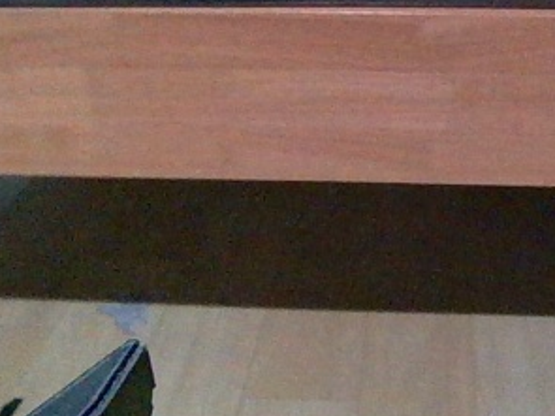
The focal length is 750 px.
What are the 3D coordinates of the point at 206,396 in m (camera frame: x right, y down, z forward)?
(-0.078, 0.213, 0.875)

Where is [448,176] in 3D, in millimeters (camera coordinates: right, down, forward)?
(159, -30, 683)

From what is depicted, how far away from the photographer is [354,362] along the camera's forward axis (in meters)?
0.896

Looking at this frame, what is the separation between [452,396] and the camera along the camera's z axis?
32.77 inches

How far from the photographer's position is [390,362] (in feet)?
2.916

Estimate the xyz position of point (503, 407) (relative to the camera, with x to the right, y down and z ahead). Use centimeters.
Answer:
(25.1, 22.4, 81.0)

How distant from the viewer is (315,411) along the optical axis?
32.95 inches

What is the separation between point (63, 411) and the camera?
88 millimetres

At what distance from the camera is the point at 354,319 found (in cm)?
95.8

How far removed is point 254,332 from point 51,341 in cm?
24.8

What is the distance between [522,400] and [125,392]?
2.625ft

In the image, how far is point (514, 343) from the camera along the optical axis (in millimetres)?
889

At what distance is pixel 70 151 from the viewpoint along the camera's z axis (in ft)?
2.470

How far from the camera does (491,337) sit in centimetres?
90.2
